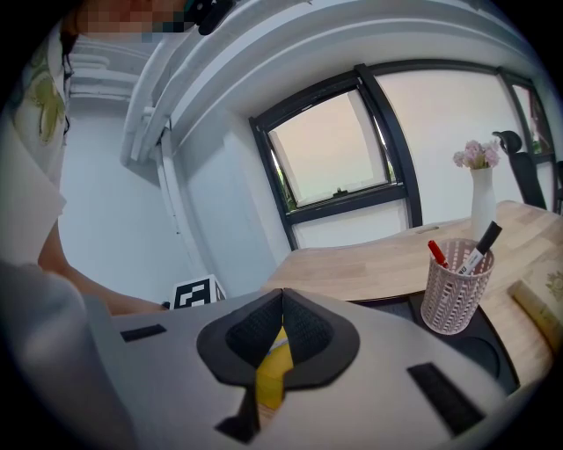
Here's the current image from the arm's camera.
How far is pixel <393, 288> from me, looking through this camera (cm)? No need to be exact.
=> 26
distance from camera to pixel <177, 258> (cm)? No need to be exact.
=> 113
Pixel <199, 182>: less than 51 cm from camera?
=> No.
